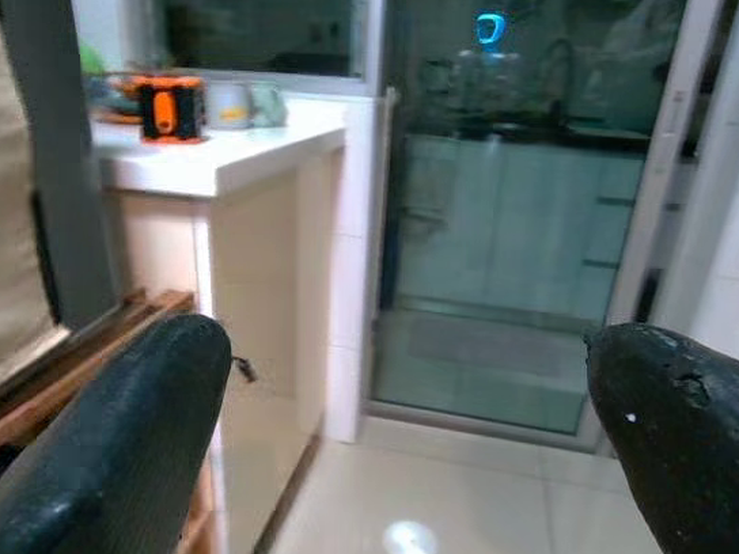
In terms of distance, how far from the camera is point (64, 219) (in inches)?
18.94

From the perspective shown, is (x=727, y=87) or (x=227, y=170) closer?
(x=227, y=170)

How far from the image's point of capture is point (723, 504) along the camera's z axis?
6.7 cm

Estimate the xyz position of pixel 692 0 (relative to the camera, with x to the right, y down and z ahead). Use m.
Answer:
(0.578, -0.496, 0.996)

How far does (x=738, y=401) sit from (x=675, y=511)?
1.9cm

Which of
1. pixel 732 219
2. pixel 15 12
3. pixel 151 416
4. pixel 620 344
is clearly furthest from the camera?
pixel 732 219

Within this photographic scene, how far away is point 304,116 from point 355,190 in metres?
0.169

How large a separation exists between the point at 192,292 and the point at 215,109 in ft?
1.253

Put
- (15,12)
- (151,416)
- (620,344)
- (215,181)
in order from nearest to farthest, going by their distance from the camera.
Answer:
(151,416) → (620,344) → (15,12) → (215,181)

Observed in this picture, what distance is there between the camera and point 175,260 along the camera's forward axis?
672 mm

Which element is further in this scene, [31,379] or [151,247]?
[151,247]

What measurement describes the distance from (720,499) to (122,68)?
3.850ft

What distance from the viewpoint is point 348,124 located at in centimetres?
103.5

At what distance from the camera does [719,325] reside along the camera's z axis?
1.028m

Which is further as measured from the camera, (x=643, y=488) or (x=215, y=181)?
(x=215, y=181)

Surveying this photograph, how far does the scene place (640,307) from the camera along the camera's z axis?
1190 millimetres

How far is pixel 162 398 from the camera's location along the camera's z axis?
0.071 meters

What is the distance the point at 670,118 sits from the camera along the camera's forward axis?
3.477 ft

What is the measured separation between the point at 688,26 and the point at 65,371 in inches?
44.78

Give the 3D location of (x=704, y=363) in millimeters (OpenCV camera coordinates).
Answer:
(46, 12, 76)

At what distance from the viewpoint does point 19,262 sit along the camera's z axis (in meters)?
0.435

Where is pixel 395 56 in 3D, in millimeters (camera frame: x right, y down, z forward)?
(52, -448, 1121)

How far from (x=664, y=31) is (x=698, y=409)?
1.196 metres
